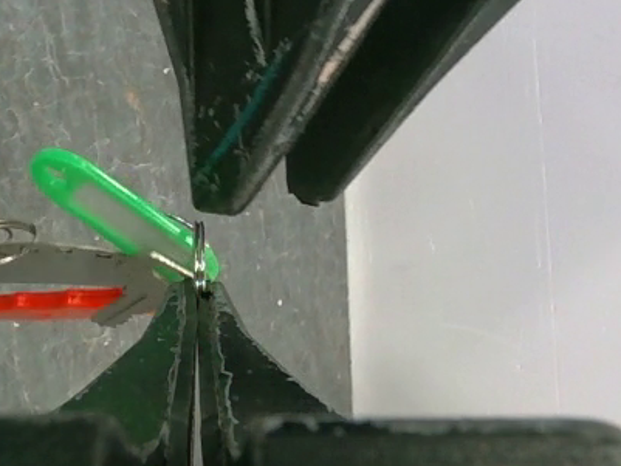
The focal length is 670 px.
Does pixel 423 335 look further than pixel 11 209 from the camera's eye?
Yes

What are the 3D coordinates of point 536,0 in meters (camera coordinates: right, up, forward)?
(0.253, 0.265, 0.802)

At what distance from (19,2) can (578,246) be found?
619 millimetres

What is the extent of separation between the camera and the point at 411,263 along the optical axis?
2.882ft

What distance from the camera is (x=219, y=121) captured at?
0.134 m

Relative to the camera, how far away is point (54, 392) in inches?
19.87

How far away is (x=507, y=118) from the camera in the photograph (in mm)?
819

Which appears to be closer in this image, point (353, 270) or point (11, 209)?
point (11, 209)

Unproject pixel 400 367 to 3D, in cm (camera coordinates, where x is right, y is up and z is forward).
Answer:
(11.0, -17.1, 88.3)

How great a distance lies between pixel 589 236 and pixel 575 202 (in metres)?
0.039

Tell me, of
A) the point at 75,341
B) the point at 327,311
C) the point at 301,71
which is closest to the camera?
the point at 301,71

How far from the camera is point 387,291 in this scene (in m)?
0.895

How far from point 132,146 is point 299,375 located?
0.345 m

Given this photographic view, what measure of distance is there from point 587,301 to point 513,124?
0.697 feet

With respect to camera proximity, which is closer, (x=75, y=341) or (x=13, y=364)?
(x=13, y=364)

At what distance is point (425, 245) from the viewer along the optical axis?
0.869 metres

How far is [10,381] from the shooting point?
18.58 inches

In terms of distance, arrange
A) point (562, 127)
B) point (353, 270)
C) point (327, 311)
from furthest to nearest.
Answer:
1. point (353, 270)
2. point (327, 311)
3. point (562, 127)

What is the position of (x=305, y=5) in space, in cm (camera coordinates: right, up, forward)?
(-0.1, 3.9, 11.4)

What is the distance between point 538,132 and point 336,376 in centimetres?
37.2

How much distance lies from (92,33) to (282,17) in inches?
19.42

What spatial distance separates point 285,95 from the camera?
124 mm

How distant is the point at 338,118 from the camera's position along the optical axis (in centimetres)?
15.7
